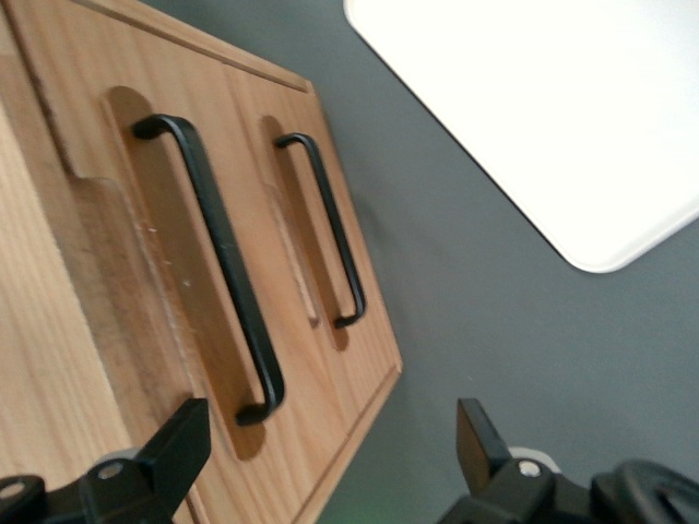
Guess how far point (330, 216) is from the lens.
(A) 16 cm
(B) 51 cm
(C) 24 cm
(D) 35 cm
D
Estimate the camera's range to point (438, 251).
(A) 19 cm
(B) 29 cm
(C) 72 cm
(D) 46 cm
D
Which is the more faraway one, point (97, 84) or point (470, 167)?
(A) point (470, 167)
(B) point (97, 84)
A
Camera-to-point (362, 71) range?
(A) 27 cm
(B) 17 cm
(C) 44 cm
C
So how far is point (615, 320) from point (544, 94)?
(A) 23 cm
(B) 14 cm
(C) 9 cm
A
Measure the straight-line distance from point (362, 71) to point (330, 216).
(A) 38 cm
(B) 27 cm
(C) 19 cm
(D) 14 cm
C
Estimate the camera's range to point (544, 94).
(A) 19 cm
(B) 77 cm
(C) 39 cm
C
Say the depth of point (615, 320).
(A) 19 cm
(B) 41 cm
B
